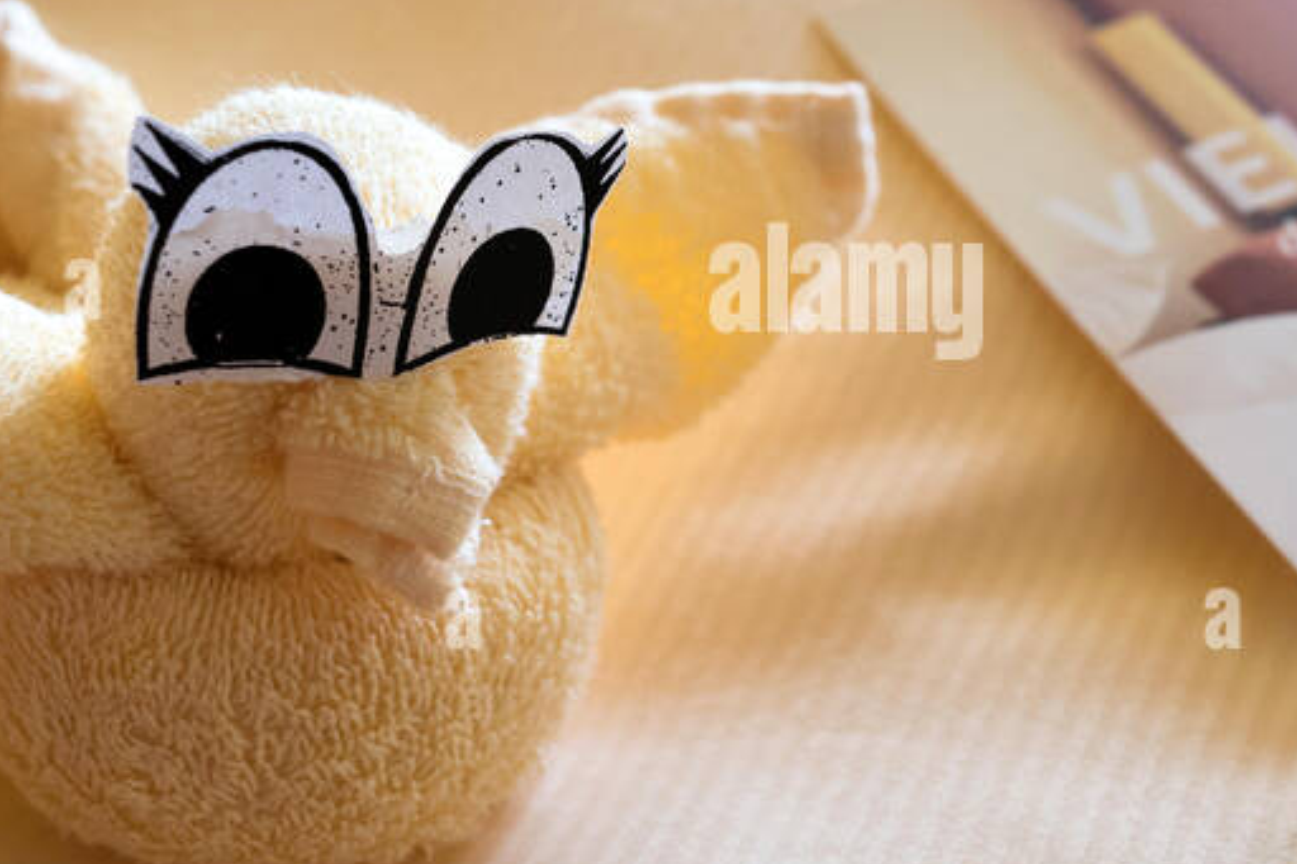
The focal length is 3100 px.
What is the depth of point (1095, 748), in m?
0.61
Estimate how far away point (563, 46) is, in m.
0.73
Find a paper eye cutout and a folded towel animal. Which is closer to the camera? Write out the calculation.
Paper eye cutout: pixel (249, 254), depth ≈ 48.0 cm
Folded towel animal: pixel (117, 411), depth ≈ 52.8 cm
Compare the depths: 48.0 < 52.8
Closer to the camera: paper eye cutout
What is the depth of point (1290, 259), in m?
0.69
